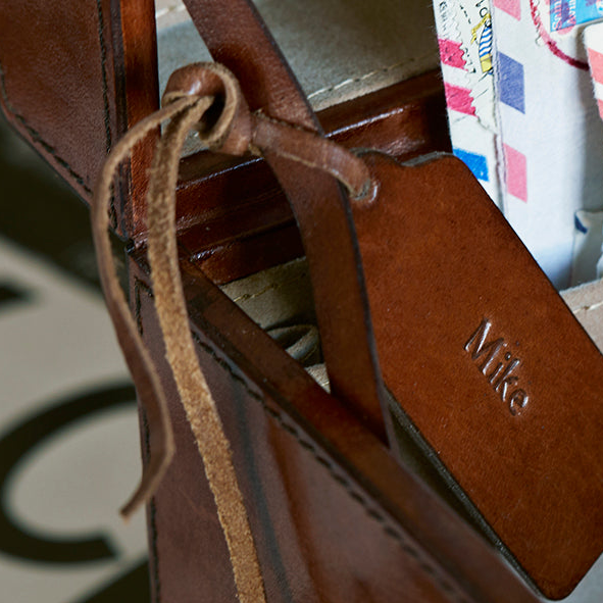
- What is the distance between the camera and the knotted leather cord near (174,305)?
- 0.220 m
- What's the distance from my viewpoint to the leather tag near (498,372)?
- 0.258 m
- How far back from the lens is point (299,397)?
- 0.225 m
- the depth at point (483,58)?
- 0.265 m
- Estimate the camera's range to the brown leather strap near (282,104).
- 0.230 m
- Could you work out the distance between the leather tag near (498,372) and the knotted leather cord near (174,305)?
- 0.060 m
- What's the distance to point (181,47) from the camera position?
- 0.297 m
